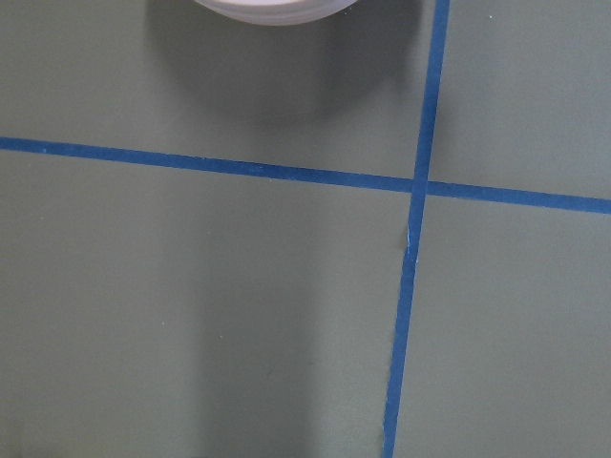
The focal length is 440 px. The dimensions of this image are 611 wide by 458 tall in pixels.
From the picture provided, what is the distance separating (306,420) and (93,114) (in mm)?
284

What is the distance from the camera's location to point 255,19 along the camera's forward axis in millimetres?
260

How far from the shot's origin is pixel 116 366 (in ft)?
1.120

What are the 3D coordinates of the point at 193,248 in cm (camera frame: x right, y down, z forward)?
(-8.6, 1.6, 33.5)

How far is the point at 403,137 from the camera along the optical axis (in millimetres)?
320

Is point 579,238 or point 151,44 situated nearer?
point 579,238

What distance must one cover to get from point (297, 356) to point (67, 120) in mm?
253

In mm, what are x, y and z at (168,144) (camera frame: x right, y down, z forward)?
(-105, -63, 335)

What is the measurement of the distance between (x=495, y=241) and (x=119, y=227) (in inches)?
11.03

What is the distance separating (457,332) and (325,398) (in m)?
0.109

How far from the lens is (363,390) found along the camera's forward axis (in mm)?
326

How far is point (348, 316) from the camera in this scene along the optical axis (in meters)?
0.326

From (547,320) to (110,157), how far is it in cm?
34.5

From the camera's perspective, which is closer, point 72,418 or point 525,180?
point 525,180

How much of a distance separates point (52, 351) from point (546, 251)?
1.248 feet

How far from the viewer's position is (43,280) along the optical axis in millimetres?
345

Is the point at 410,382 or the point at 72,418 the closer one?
the point at 410,382

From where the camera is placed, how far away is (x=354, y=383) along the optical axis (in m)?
0.327

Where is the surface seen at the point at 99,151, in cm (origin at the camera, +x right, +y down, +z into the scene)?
(-15.9, -5.9, 34.0)

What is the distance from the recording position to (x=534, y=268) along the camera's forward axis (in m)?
0.314

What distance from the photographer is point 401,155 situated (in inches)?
12.61
